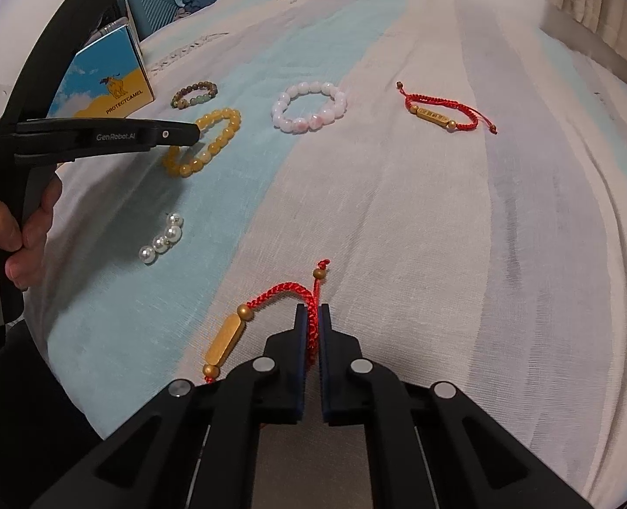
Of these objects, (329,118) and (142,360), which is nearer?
(142,360)

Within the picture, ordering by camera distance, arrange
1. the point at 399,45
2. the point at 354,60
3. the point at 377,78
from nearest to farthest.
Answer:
the point at 377,78
the point at 354,60
the point at 399,45

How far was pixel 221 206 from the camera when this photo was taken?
0.169 m

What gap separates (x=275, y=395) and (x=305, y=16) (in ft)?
2.255

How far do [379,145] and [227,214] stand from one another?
4.69 inches

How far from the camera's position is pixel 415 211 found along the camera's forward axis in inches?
6.11

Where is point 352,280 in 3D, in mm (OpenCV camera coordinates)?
(21, 14, 140)

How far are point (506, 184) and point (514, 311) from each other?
0.099 m

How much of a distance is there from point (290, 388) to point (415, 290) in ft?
0.291

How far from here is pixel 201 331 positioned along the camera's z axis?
0.433 feet

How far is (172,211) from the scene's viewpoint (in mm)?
172

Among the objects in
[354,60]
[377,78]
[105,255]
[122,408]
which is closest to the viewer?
[122,408]

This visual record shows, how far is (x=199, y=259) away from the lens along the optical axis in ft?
0.499

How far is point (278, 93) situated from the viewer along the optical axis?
23.2cm

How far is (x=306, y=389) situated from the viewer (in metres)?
0.116

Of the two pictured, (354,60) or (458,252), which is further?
(354,60)

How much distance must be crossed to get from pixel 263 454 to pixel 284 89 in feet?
0.979

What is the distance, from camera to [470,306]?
127mm

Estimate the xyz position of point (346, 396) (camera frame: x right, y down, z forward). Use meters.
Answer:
(0.010, 0.042, 0.071)

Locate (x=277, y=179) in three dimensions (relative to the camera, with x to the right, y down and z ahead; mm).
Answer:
(-24, -50, 174)

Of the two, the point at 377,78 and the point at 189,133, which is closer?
the point at 189,133

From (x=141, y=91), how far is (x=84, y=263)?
23.3 centimetres

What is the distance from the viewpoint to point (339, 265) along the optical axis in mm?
144
